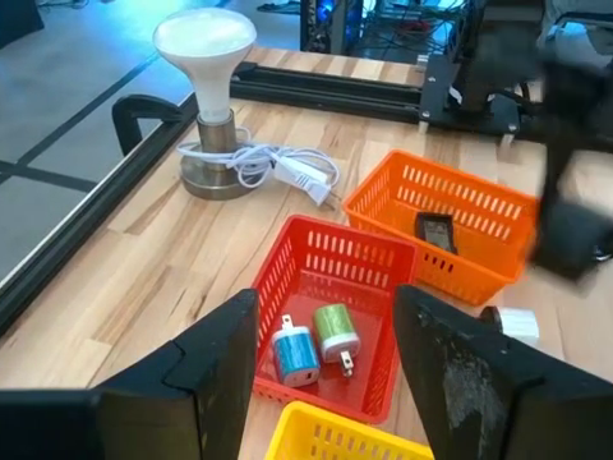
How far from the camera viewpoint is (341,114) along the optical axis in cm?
58.6

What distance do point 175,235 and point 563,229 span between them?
1.095ft

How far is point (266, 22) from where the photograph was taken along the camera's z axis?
121.87 inches

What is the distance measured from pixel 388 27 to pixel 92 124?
1858 millimetres

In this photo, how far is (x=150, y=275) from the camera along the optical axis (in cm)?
38.3

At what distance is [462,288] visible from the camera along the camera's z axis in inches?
13.86

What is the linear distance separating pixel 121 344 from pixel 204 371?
0.311 metres

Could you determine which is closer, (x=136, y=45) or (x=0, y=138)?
(x=0, y=138)

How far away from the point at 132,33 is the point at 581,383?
135.39 inches

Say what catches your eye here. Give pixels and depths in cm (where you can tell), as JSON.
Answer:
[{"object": "green plug", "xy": [335, 331], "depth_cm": 30.8}, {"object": "red basket", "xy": [322, 274], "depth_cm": 38.0}, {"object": "coiled cable", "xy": [284, 168]}]

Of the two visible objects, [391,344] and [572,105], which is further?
[391,344]

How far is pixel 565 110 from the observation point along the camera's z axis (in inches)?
8.63

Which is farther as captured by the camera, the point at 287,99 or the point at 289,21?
the point at 289,21

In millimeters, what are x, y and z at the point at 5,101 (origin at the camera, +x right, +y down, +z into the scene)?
(-1684, -717, 2243)

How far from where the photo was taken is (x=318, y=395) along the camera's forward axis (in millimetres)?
302

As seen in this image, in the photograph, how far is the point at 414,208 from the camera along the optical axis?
0.444 metres

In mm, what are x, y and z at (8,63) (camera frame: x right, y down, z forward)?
(-1919, -1071, 2580)

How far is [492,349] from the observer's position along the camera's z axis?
0.235 feet
